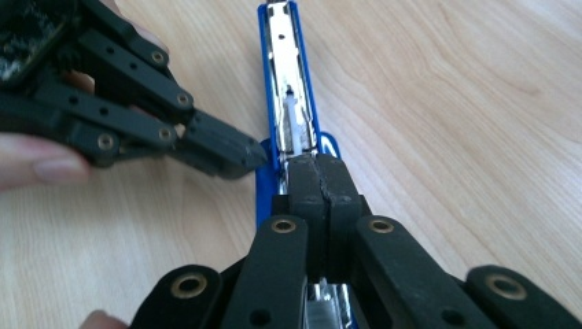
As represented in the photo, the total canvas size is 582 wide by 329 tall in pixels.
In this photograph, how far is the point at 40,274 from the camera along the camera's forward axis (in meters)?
0.16

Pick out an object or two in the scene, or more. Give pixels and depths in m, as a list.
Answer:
- silver rail (291, 82): 0.164 m

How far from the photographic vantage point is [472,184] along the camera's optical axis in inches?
6.59

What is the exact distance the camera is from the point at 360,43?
21.6 centimetres

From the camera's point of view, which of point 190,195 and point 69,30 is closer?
point 69,30

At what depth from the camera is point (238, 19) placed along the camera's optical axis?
23.4cm

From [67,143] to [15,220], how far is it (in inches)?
4.64

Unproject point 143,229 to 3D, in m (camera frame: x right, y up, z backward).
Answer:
(-0.084, -0.037, -0.170)

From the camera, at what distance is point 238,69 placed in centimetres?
21.3

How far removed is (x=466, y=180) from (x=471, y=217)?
0.071 ft

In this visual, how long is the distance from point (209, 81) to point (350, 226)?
0.557 ft

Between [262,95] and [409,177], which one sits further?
[262,95]

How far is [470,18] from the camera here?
0.718ft

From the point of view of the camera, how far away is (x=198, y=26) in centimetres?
23.4

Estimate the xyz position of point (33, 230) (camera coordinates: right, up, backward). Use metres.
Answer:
(-0.150, -0.039, -0.174)

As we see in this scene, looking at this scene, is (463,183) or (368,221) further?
(463,183)

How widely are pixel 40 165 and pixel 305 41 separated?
178mm

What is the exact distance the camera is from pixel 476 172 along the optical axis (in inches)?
6.70
